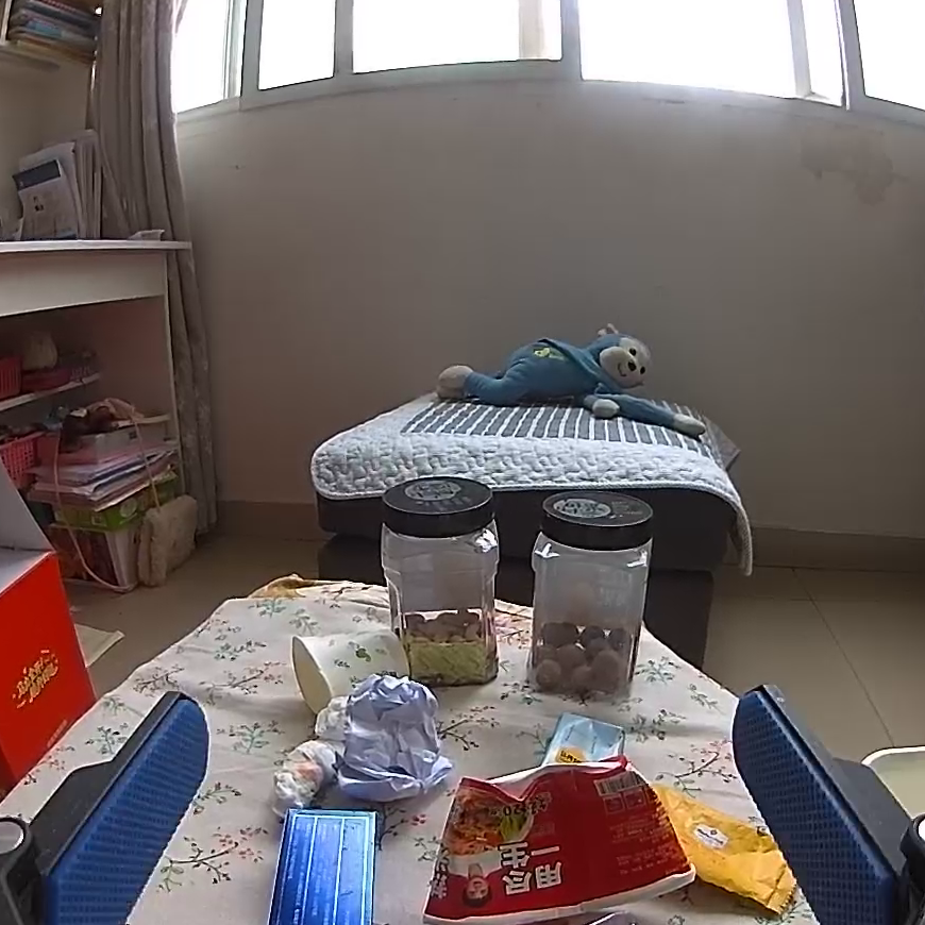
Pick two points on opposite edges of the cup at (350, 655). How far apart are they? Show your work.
Physical size ≈ 9.2 cm
Edge pixels: (296, 678), (396, 636)
Size in the image = √((396 - 296)² + (678 - 636)²) = 108 px
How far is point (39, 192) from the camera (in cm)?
116.4
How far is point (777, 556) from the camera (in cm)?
140.3
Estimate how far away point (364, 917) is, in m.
0.292
